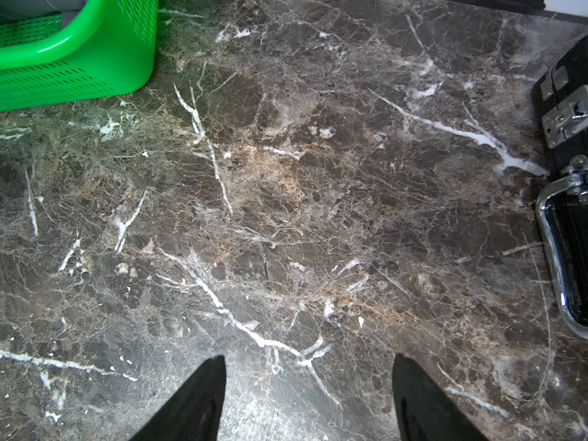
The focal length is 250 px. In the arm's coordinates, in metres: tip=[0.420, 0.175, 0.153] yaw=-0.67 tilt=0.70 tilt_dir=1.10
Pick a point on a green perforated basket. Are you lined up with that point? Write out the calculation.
Green perforated basket: pixel (38, 63)
Going straight down, the gripper lands at: (331, 318)
Gap right in the image ~ -0.269 m
Gap up in the image ~ 0.218 m
Image right, in the arm's axes = (cos(yaw), sin(yaw)) = (cos(-0.67), sin(-0.67)) = (0.784, -0.621)
Image up, in the arm's axes = (-sin(yaw), cos(yaw)) = (0.621, 0.784)
Move = gap right * image right + gap up * image up = -0.269 * (0.784, -0.621) + 0.218 * (0.621, 0.784) = (-0.076, 0.338) m
Goal = tip + move = (0.420, 0.175) + (-0.076, 0.338) = (0.344, 0.513) m
Distance to move = sqrt((-0.076)**2 + 0.338**2) = 0.346 m
Lined up (within 0.02 m)? 0.346 >= 0.02, so no
